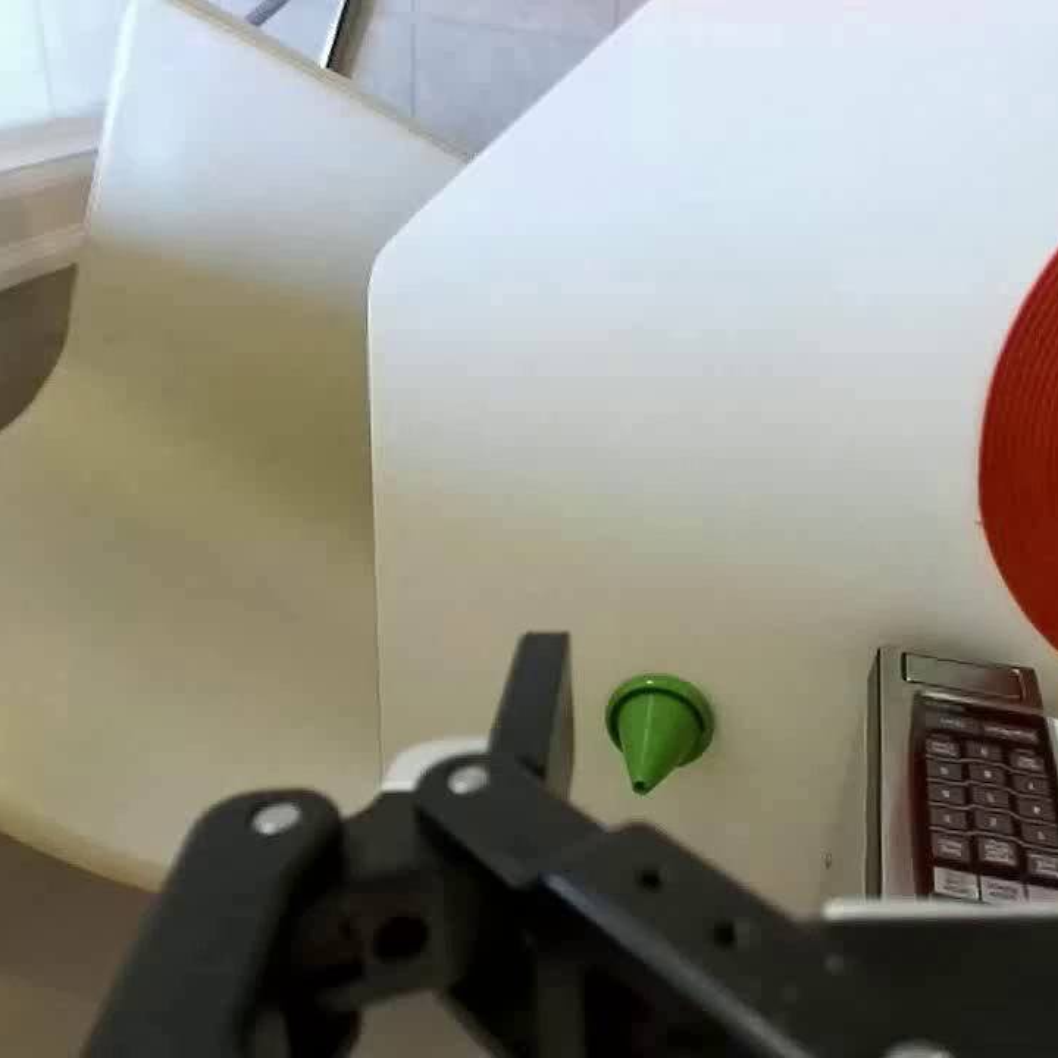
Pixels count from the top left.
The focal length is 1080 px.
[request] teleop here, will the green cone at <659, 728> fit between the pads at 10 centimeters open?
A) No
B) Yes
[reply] B
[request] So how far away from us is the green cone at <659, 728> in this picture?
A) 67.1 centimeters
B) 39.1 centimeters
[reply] A
